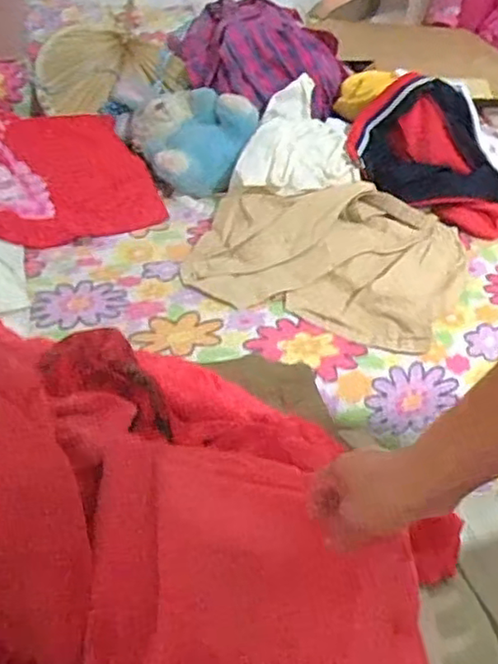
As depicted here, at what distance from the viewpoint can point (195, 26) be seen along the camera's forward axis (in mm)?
1277

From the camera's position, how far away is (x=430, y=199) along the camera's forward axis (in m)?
1.041

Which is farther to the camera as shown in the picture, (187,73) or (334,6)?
(334,6)

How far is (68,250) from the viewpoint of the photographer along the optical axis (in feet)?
3.078

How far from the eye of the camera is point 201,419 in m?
0.652

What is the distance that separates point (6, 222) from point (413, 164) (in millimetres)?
649

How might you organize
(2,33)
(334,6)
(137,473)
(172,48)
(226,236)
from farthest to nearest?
(334,6) → (172,48) → (2,33) → (226,236) → (137,473)

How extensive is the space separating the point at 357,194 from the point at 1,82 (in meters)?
0.694

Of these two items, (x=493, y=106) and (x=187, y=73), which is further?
(x=493, y=106)

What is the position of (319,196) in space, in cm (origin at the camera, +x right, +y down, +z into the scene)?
(10.6, -20.3, 96.0)

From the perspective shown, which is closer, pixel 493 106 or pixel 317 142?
pixel 317 142

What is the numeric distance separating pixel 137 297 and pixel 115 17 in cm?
73.9

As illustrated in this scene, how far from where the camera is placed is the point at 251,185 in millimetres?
994

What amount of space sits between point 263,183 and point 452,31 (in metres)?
0.871

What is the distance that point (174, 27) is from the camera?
4.247 feet

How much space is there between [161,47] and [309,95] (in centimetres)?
35.2

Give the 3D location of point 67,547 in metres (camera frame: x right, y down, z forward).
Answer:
(-0.127, 0.150, 0.456)

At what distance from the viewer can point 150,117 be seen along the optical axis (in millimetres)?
1104

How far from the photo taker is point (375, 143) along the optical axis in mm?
1043

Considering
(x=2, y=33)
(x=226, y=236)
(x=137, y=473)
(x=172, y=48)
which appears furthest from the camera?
(x=172, y=48)

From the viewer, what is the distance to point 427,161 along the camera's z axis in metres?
1.073

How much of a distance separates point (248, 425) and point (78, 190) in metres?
0.562

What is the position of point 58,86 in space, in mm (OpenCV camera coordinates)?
(-348, -450, 1155)
